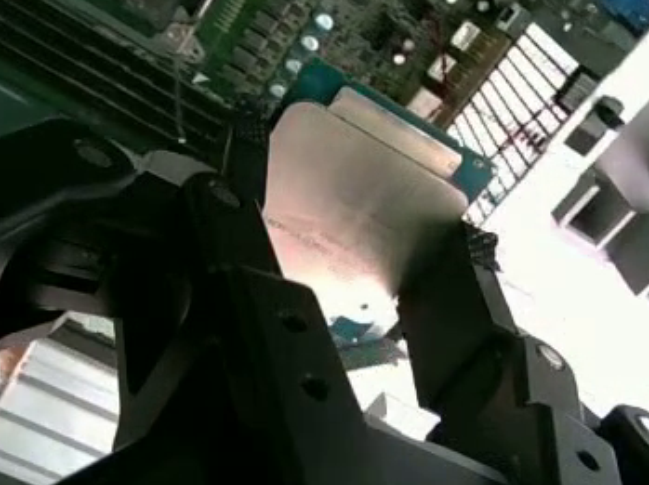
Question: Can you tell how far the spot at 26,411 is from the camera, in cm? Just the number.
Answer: 51.2

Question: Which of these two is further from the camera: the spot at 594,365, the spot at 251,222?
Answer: spot at 594,365

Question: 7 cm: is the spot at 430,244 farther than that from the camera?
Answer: yep

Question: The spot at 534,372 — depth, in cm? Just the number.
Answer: 11.2

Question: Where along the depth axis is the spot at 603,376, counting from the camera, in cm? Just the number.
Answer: 50.8

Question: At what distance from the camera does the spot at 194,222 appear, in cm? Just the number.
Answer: 10.1

